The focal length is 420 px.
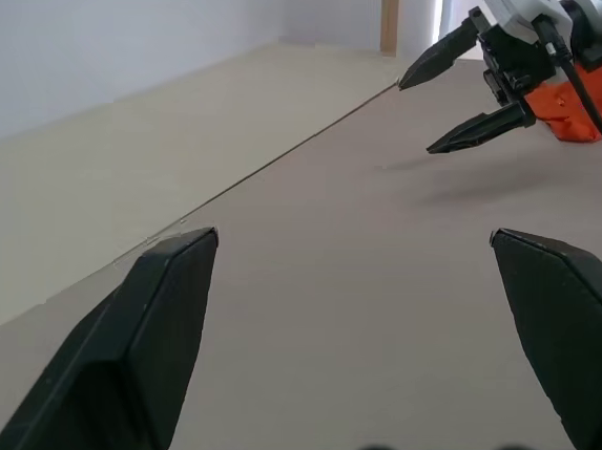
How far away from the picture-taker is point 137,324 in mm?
64

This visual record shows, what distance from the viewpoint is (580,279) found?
0.231ft

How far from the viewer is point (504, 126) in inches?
12.78

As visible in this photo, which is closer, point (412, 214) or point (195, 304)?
point (195, 304)

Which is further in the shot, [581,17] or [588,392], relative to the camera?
[581,17]

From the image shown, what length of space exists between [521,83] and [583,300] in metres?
0.297

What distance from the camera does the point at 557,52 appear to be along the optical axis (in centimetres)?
26.1

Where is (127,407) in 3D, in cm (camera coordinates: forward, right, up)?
(6.5, -2.7, -2.9)

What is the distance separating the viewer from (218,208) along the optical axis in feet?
1.362

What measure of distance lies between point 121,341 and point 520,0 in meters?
0.314

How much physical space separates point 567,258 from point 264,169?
0.419m

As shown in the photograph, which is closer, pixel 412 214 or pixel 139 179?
pixel 412 214

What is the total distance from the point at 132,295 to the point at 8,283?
1.136 feet

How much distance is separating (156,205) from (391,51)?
648 millimetres

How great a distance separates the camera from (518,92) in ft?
1.037

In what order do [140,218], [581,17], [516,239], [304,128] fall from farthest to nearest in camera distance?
[304,128], [140,218], [581,17], [516,239]

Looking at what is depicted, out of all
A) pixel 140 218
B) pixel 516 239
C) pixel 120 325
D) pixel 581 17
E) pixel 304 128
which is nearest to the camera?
pixel 120 325

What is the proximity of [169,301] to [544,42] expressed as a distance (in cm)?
30.1

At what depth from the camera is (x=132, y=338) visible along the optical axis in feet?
0.205

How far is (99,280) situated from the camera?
33.3 cm

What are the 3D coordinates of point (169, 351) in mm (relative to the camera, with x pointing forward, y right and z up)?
(72, -22, -22)

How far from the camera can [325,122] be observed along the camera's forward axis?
58.2 centimetres

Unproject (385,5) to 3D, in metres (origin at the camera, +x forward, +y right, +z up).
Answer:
(0.807, 0.165, 0.434)
